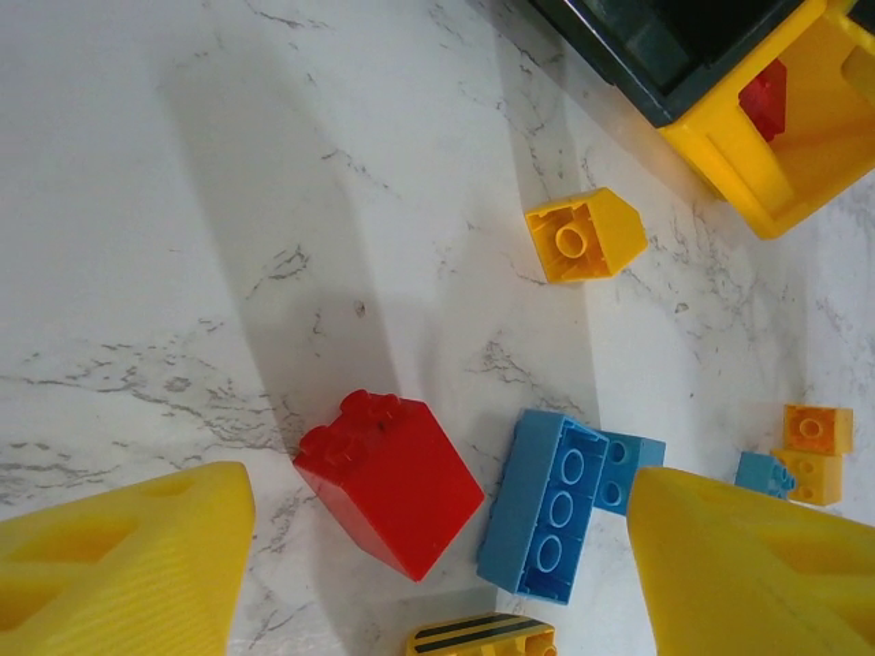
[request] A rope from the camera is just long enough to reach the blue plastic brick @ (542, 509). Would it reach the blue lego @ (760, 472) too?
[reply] no
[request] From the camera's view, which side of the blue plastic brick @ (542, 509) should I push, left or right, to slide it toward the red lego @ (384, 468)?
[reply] right
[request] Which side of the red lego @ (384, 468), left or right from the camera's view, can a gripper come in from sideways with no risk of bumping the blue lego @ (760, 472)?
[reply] left
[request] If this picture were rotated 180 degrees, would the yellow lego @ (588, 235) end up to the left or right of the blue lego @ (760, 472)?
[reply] right
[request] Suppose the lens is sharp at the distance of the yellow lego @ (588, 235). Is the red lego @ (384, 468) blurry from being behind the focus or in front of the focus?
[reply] in front of the focus
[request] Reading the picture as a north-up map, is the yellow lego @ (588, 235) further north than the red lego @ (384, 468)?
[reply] yes
